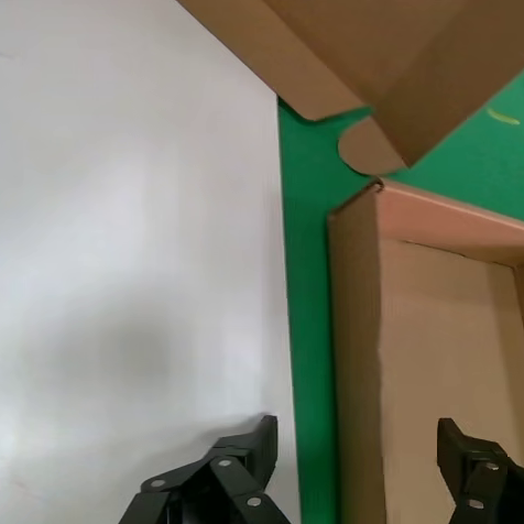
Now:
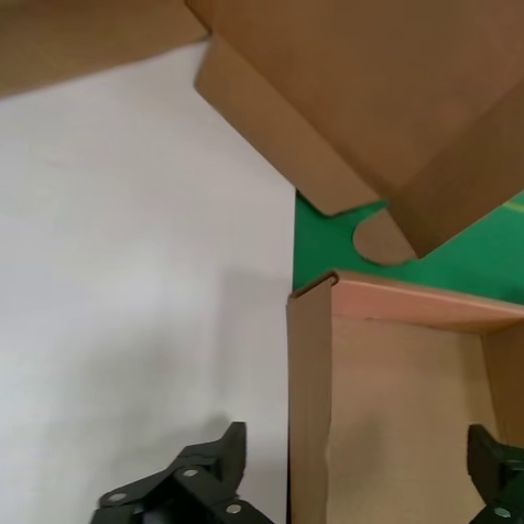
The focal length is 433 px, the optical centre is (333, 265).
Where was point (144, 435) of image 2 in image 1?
[134, 345]
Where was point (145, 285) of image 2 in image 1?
[120, 192]
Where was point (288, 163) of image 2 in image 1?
[265, 67]
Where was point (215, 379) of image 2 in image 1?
[205, 287]
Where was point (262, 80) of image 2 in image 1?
out of view
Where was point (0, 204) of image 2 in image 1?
out of view
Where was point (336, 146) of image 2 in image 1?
[314, 50]
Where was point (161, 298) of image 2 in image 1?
[138, 206]
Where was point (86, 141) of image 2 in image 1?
[34, 36]
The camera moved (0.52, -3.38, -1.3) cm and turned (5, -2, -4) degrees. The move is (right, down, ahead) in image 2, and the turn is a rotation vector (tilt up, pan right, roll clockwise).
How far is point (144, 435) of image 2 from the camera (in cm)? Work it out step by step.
In image 1: (134, 345)
Lens distortion: small
Without the rotation = (134, 345) rotated by (-5, 2, 4) degrees = (142, 369)
Disparity in y = 369 - 435 = -66 px
Pixels from centre = 369 - 265 = 104 px
Depth = (focal length * move down - pixels from centre * move ahead) / disparity = (433 * (-3.38) - 104 * (-1.3)) / (-66) = (-1463.54 - (-135.2)) / (-66) = -1328.34 / (-66) = 20.1 cm
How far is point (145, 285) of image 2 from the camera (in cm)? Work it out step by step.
In image 1: (120, 192)
Lens distortion: small
Without the rotation = (120, 192) rotated by (-5, 2, 4) degrees = (145, 218)
Disparity in y = 218 - 285 = -67 px
Pixels from centre = 218 - 265 = -47 px
Depth = (focal length * move down - pixels from centre * move ahead) / disparity = (433 * (-3.38) - (-47) * (-1.3)) / (-67) = (-1463.54 - 61.1) / (-67) = -1524.64 / (-67) = 22.8 cm
